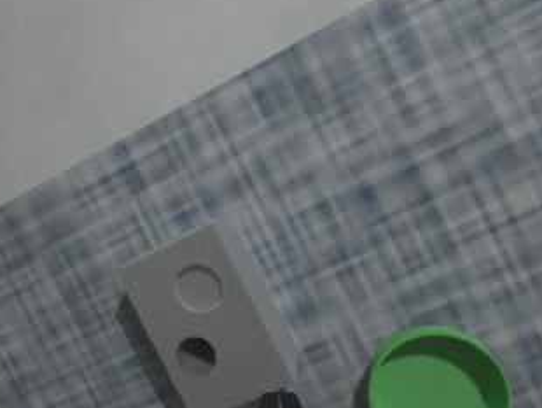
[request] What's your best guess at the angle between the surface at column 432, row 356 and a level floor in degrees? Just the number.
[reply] 0
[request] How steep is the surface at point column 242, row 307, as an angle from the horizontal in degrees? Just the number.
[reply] 1
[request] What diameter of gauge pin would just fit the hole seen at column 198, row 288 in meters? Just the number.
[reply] 0.02
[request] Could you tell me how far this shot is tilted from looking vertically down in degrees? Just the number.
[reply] 11
